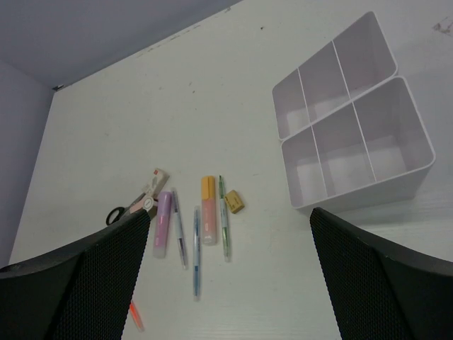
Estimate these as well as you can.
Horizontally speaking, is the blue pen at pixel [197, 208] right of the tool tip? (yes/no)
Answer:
No
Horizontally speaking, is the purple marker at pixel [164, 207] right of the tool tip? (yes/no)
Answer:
No
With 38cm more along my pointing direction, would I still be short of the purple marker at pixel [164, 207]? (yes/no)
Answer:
No
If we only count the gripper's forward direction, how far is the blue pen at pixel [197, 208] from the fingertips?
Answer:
186mm
